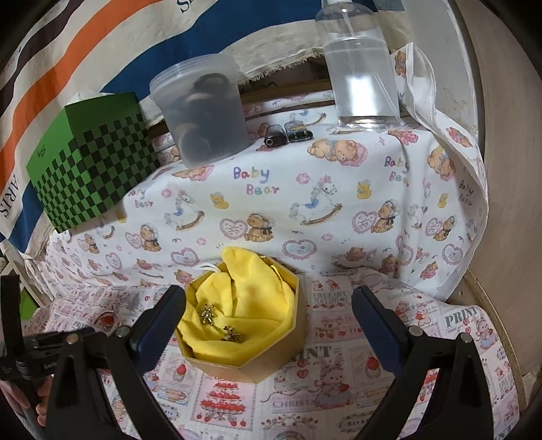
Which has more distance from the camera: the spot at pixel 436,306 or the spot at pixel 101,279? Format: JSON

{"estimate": "spot at pixel 101,279"}

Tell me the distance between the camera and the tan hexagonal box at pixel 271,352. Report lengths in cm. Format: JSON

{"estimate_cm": 12.8}

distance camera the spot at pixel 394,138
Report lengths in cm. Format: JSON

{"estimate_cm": 14.3}

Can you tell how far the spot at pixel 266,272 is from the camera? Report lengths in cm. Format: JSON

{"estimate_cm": 19.7}

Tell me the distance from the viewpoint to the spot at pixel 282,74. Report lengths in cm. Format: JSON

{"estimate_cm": 27.7}

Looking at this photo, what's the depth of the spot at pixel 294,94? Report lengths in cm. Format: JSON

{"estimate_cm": 23.0}

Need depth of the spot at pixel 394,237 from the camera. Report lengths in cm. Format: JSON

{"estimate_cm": 20.1}

